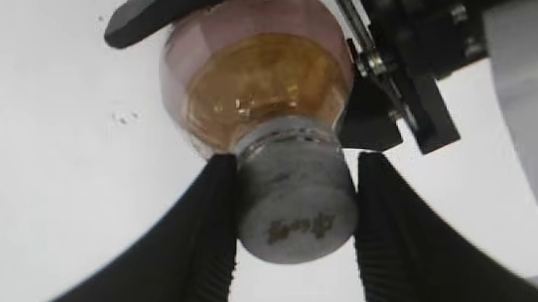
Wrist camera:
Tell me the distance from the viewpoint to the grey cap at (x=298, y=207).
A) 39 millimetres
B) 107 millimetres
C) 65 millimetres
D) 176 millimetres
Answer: B
